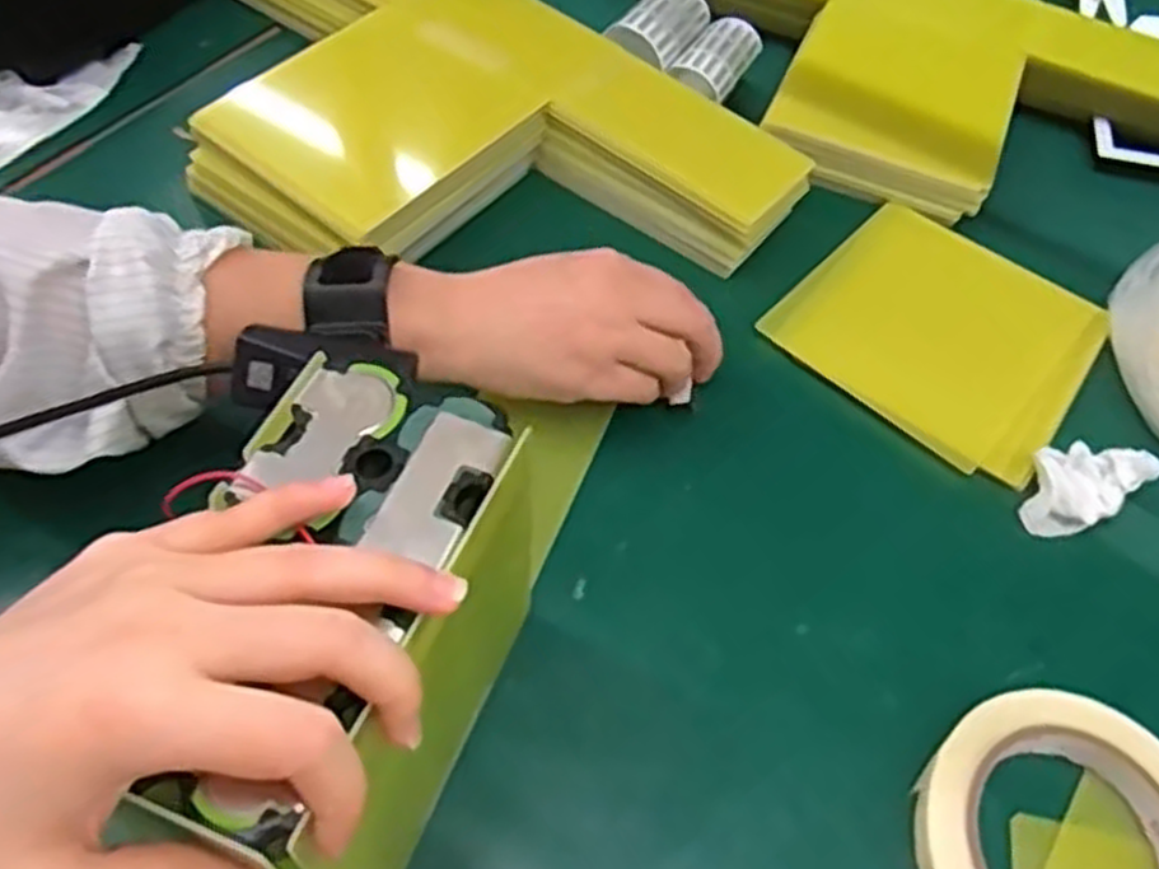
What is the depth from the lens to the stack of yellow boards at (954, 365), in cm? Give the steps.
Edges: (798, 283), (1059, 428)
Physical size across the line of sight ≈ 16.6 cm
Size in the image = sqrt((1059 - 798)^2 + (428 - 283)^2) = 299 px
Focal length ≈ 980 px
Depth = focal length * physical size / size in the image = 980 * 16.6 / 299 = 54.4 cm
